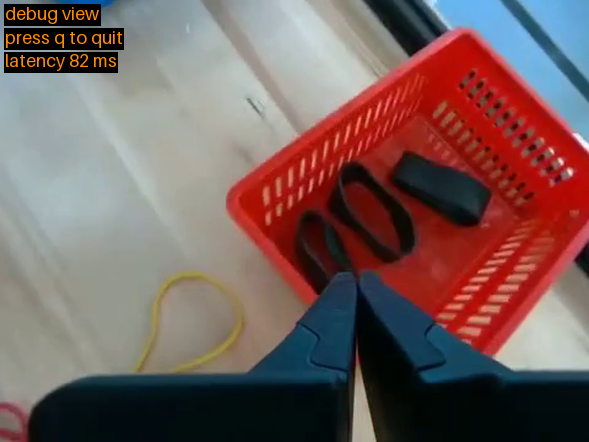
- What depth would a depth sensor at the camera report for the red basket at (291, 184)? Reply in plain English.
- Maybe 18.0 cm.
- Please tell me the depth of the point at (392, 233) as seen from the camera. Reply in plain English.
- That's 21.2 cm.
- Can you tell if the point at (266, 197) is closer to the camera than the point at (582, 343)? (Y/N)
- Y.
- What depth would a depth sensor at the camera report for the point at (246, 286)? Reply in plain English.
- Maybe 19.9 cm.
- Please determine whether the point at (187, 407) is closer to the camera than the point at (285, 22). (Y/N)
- Y.
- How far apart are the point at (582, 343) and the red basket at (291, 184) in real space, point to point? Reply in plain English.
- I get 18.6 cm.
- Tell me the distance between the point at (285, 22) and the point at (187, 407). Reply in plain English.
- Around 25.6 cm, point to point.
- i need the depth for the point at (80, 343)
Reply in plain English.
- I'd estimate 18.3 cm.
